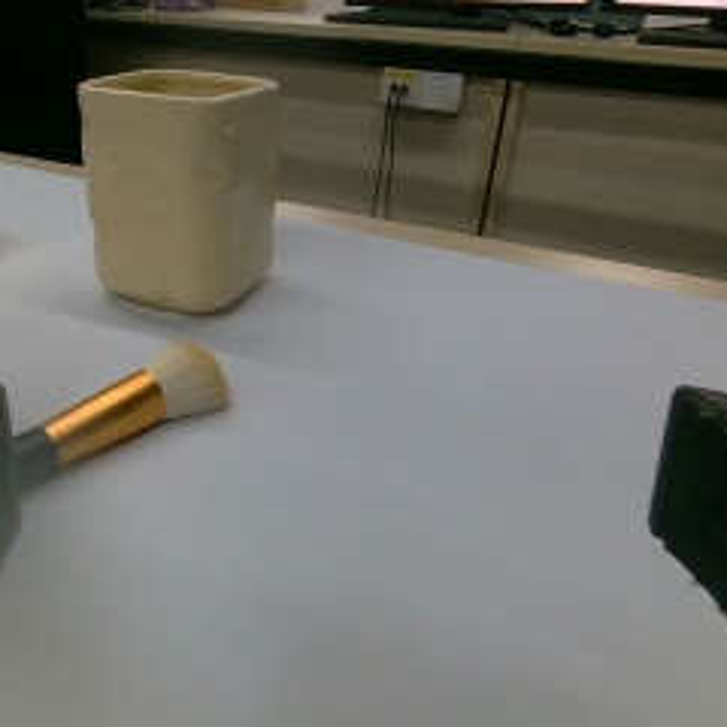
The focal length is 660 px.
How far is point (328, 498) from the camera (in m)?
0.228
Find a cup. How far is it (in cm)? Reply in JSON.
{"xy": [180, 125], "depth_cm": 28.9}
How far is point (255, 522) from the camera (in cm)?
21.7
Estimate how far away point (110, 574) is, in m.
0.196
